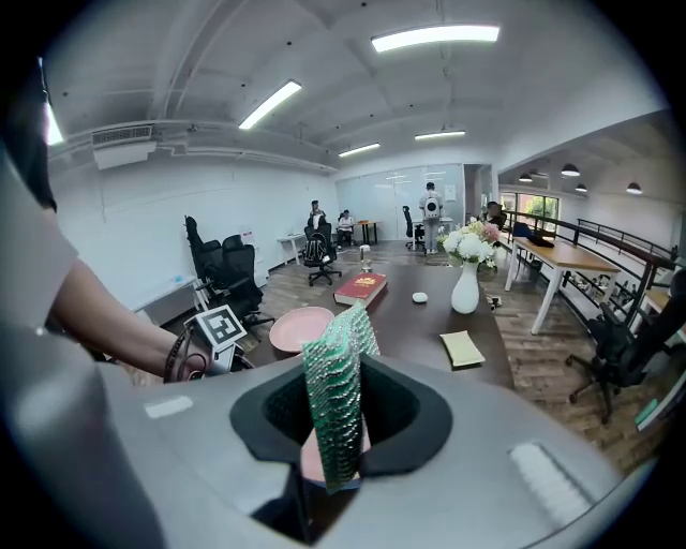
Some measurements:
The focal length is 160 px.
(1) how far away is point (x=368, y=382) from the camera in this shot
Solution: about 0.3 ft
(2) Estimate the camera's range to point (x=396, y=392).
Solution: about 0.2 ft
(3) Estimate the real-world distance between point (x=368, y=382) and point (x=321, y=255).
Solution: about 8.3 ft
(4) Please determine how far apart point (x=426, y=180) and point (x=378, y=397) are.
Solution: about 17.5 ft
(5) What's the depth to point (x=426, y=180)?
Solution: about 13.0 ft
